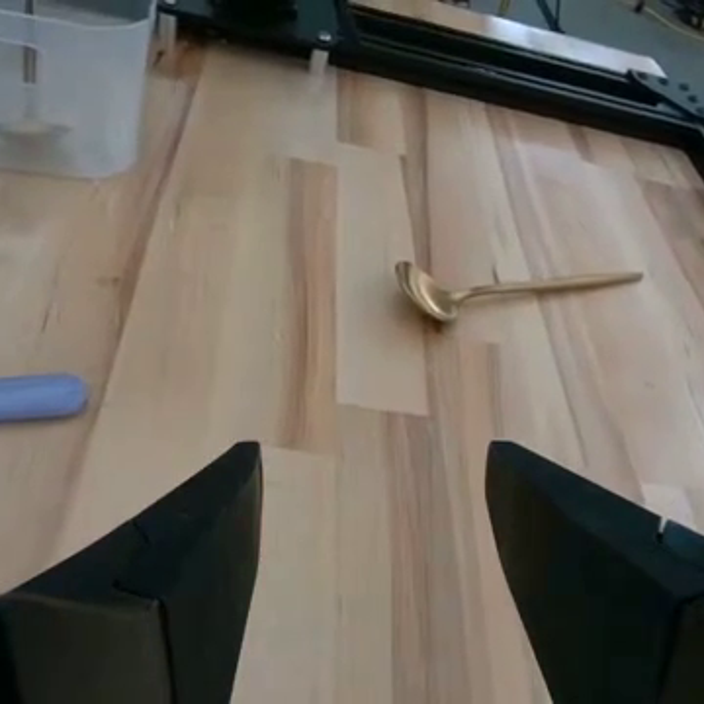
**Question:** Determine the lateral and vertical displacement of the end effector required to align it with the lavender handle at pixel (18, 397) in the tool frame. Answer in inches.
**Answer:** left by 4.8; down by 1.5

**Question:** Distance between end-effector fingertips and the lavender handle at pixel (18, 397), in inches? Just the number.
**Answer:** 6.7

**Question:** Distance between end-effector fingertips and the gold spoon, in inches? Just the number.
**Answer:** 8.2

